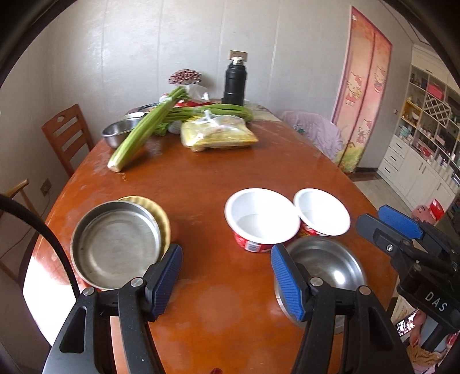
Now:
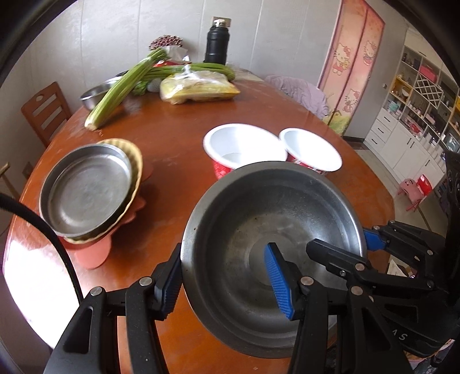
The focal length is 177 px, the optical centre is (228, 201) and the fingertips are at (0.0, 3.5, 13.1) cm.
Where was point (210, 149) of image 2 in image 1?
[231, 220]
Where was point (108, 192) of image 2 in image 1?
[138, 250]
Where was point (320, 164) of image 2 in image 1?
[329, 230]
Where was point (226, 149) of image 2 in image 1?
[245, 212]
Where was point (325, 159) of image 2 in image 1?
[334, 223]
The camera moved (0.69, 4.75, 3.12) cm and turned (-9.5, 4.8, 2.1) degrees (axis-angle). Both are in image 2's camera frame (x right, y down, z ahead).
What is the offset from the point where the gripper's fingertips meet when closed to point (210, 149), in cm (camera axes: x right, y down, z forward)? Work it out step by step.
Match in image 1: (231, 220)
Lens distortion: small
With the camera's turn undone = (231, 220) rotated by (9.5, -4.8, -2.1) degrees = (216, 191)
Shift in y = 191 - 149 = 42 px
Pixels from centre = 191 - 201 = -10 px
Depth = (focal length × move down - pixels from centre × move ahead) / shift = (177 × 4.75 - (-10) × 3.12) / 42 = (840.75 - (-31.2)) / 42 = 871.95 / 42 = 20.8 cm
Right of the camera ≈ -2.2 cm
Down from the camera ≈ -6.3 cm
Offset = (right, down, depth) - fingertips = (-2.2, -6.3, 20.8) - (0.0, 3.5, 13.1) = (-2.2, -9.8, 7.7) cm
Is that point where the fingertips would close? no
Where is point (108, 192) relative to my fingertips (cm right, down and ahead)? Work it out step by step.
Match in image 1: (138, 250)
Lens distortion: too large to triangulate
Estimated depth ≈ 18.0 cm
Right of the camera ≈ -14.6 cm
Down from the camera ≈ -1.0 cm
Offset = (right, down, depth) - fingertips = (-14.6, -1.0, 18.0) - (0.0, 3.5, 13.1) = (-14.6, -4.5, 4.9) cm
Is that point where the fingertips would close? no
